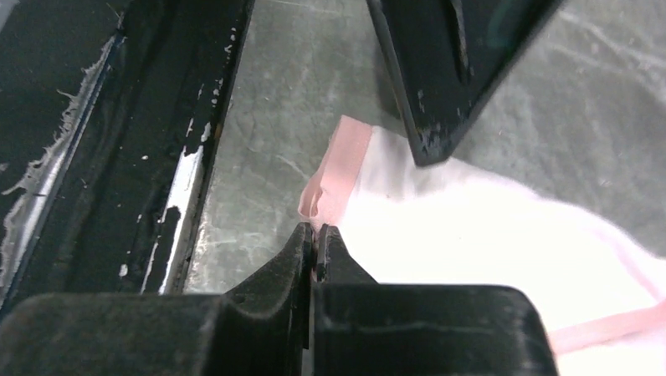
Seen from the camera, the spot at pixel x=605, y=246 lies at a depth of 177 millimetres.
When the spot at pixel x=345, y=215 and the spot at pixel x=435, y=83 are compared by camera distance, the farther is the spot at pixel x=345, y=215.
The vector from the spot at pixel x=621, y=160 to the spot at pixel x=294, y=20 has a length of 204 millimetres.
